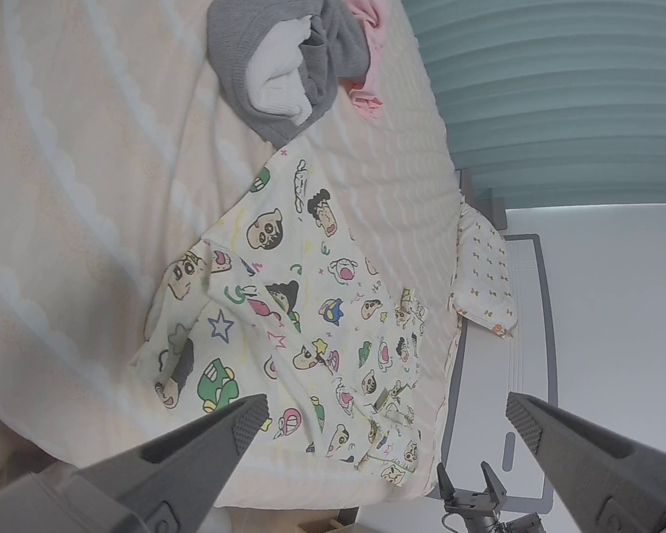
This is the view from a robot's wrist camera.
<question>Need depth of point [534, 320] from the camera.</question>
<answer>37.6 in.</answer>
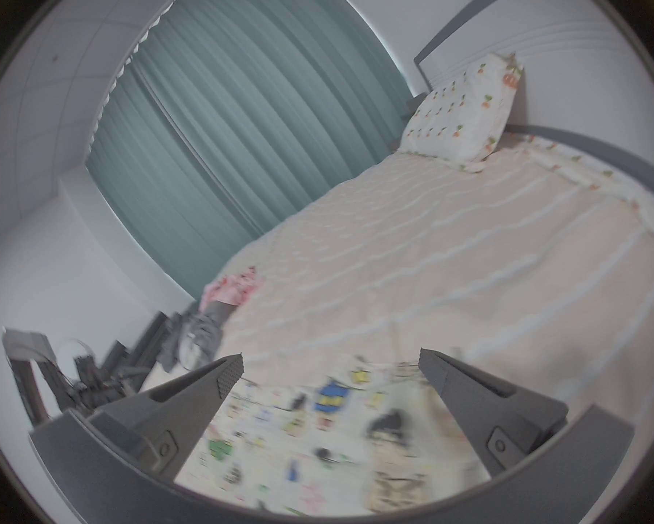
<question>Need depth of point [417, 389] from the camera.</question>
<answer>5.8 in.</answer>
